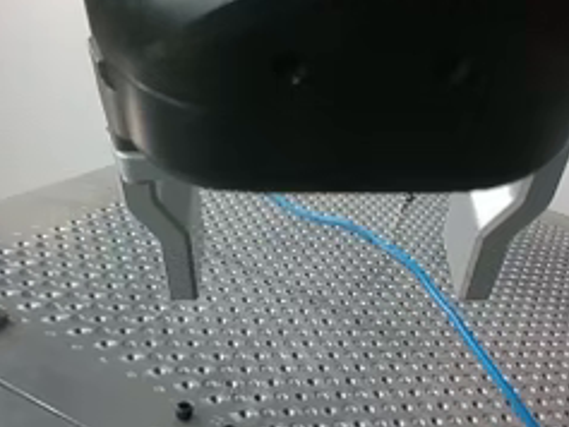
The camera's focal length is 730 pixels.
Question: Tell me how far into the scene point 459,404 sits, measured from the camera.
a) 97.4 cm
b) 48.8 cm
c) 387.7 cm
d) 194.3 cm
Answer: b)

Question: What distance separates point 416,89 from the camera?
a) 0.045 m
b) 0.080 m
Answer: b)

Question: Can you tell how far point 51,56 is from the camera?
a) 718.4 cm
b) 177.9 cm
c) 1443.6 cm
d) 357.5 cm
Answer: b)

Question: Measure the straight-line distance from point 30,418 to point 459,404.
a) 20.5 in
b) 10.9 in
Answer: b)

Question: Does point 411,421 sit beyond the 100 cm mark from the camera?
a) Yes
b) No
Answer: b)

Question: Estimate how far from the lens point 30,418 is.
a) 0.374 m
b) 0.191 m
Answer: a)

